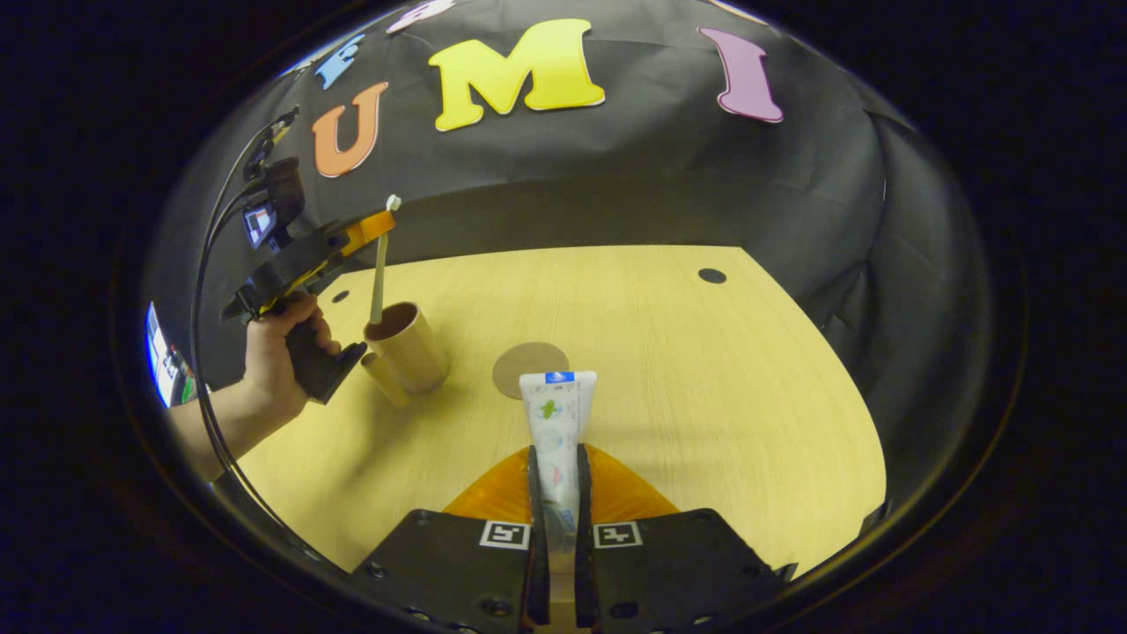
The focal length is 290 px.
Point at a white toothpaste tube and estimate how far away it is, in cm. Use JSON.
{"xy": [557, 393], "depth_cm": 15.1}
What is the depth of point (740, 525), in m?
0.169
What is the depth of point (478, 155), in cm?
46.4
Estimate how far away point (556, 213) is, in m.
0.558
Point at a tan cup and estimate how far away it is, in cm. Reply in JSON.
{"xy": [408, 362], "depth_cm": 30.0}
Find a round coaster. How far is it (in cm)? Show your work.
Location: (534, 357)
Edges: (495, 386), (558, 347)
Size in pixels = sqrt((558 - 495)^2 + (386 - 347)^2) = 74 px
Physical size: about 9.6 cm
Distance = focal length * physical size / size in pixels = 290 * 9.6 / 74 = 37.6 cm
